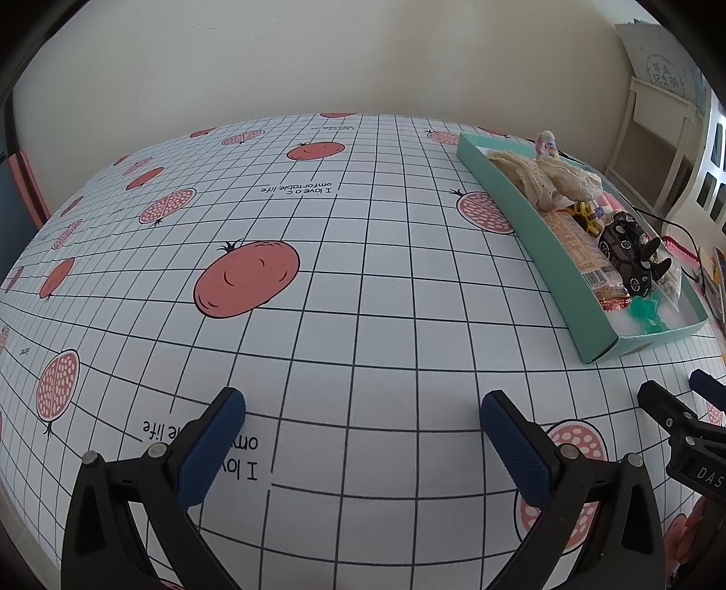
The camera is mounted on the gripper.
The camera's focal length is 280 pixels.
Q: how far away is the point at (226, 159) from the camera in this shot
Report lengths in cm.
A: Maybe 29.8 cm.
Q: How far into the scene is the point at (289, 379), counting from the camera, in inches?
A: The depth is 4.8 in.
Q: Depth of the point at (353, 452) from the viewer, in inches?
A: I'd say 4.0 in.
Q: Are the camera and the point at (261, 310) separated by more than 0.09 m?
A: Yes
